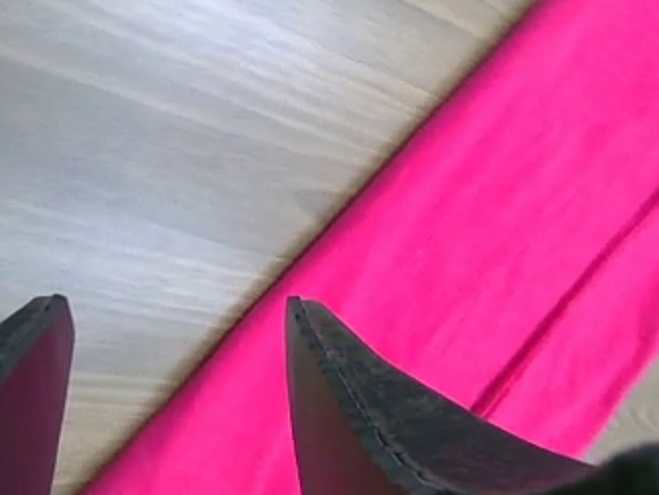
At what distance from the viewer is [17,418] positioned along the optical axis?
0.103 meters

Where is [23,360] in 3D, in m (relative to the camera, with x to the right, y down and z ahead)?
(-0.043, 0.016, 0.107)

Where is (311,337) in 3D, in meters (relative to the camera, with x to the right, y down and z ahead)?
(-0.003, 0.013, 0.120)

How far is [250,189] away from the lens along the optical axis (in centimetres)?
27.9

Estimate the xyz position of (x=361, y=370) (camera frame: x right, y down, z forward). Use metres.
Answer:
(0.004, 0.016, 0.106)

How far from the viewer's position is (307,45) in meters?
0.271

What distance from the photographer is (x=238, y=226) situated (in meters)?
0.282

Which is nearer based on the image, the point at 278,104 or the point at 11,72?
the point at 11,72

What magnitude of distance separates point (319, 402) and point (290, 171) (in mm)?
185

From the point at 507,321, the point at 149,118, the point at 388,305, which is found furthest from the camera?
the point at 507,321

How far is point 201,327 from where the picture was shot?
29.0 cm

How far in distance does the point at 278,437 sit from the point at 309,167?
0.116 meters

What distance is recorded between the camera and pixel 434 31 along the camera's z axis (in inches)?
12.02

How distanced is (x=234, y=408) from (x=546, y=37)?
7.73 inches

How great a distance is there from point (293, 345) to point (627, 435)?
0.459 m

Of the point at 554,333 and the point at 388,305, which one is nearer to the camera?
the point at 388,305

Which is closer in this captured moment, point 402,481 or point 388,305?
point 402,481

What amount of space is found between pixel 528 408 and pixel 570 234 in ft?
0.341

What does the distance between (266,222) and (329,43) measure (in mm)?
67

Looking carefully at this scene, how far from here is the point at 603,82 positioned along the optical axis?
374 mm

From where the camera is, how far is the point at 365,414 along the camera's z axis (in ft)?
0.298

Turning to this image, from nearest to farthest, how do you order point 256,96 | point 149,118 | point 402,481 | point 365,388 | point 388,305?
point 402,481
point 365,388
point 149,118
point 256,96
point 388,305

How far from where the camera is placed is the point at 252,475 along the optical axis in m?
0.330
